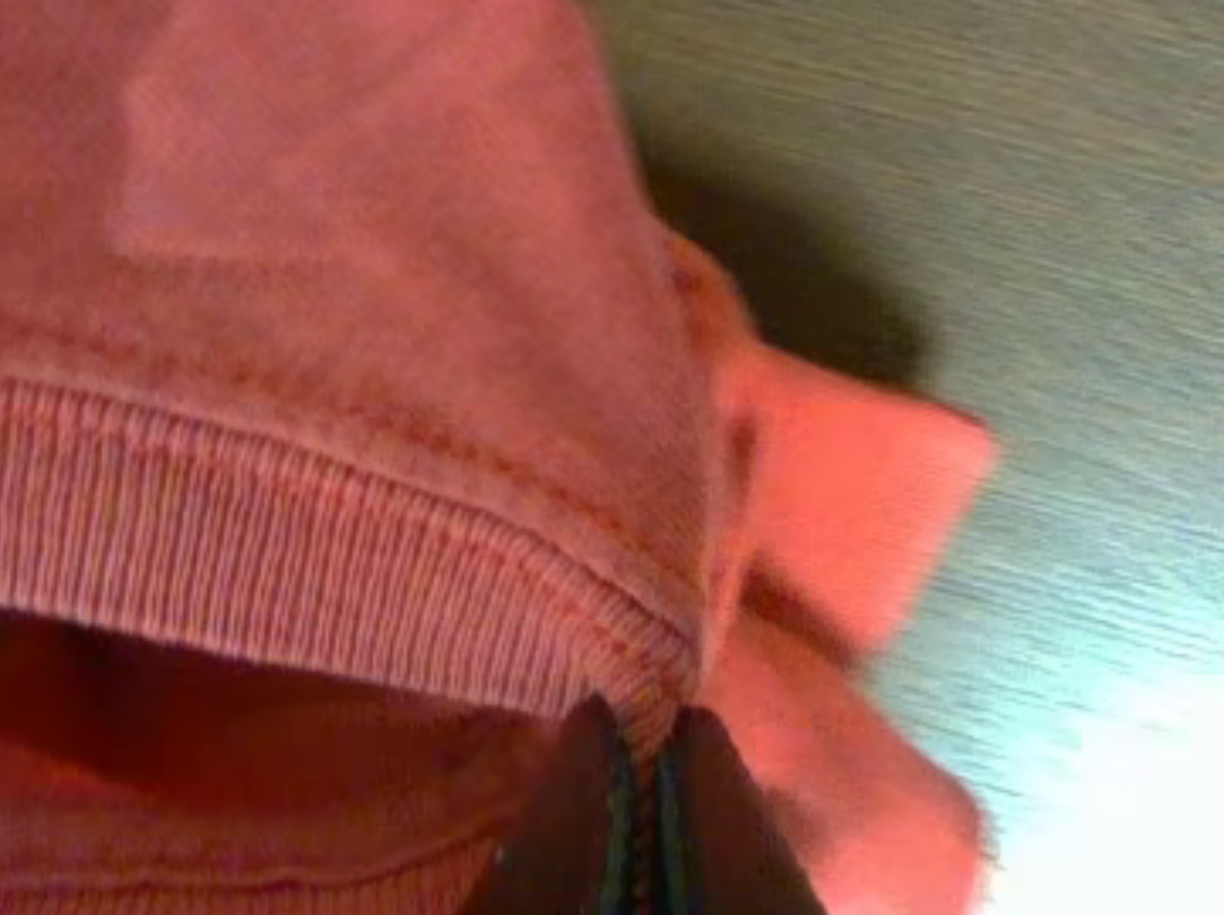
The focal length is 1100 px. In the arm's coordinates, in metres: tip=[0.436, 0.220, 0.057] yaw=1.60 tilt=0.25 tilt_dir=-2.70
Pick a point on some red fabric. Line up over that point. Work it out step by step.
Red fabric: pixel (79, 171)
Going straight down, the gripper lands at: (685, 516)
Gap right in the picture ≈ -0.054 m
Gap up in the picture ≈ 0.050 m
Picture right, in the arm's axes = (cos(yaw), sin(yaw)) = (cos(1.60), sin(1.60)) = (-0.029, 1.000)
Picture up, in the arm's axes = (-sin(yaw), cos(yaw)) = (-1.000, -0.029)
Move = gap right × picture right + gap up × picture up = -0.054 × (-0.029, 1.000) + 0.050 × (-1.000, -0.029) = (-0.048, -0.055) m
Goal = tip + move = (0.436, 0.220) + (-0.048, -0.055) = (0.388, 0.165) m
Length of the move = √((-0.048)² + (-0.055)²) = 0.073 m
Lined up before the move (within 0.02 m)? 0.073 ≥ 0.02, so no
